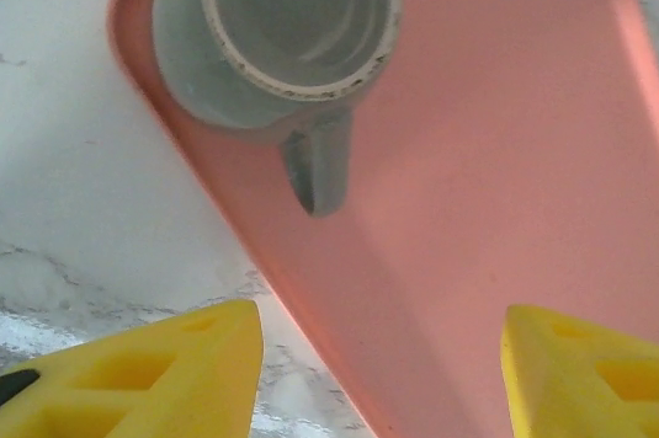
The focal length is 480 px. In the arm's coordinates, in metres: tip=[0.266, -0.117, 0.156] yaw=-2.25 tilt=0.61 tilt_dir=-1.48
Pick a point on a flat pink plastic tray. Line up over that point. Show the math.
Flat pink plastic tray: at (516, 129)
Going straight down, the gripper lands at: (248, 211)
Error right in the image ≈ 0.153 m
Error up in the image ≈ 0.037 m
Image right, in the arm's axes = (cos(yaw), sin(yaw)) = (cos(-2.25), sin(-2.25)) = (-0.628, -0.778)
Image up, in the arm's axes = (-sin(yaw), cos(yaw)) = (0.778, -0.628)
Move = error right * image right + error up * image up = 0.153 * (-0.628, -0.778) + 0.037 * (0.778, -0.628) = (-0.067, -0.142) m
Goal = tip + move = (0.266, -0.117) + (-0.067, -0.142) = (0.199, -0.259) m
Length of the move = sqrt((-0.067)^2 + (-0.142)^2) = 0.157 m
Lined up to begin with (within 0.02 m)? 0.157 >= 0.02, so no
